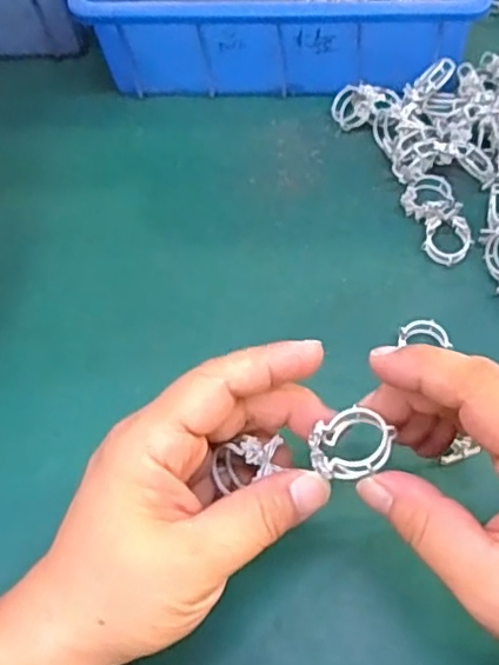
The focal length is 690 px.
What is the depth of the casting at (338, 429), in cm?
24.9
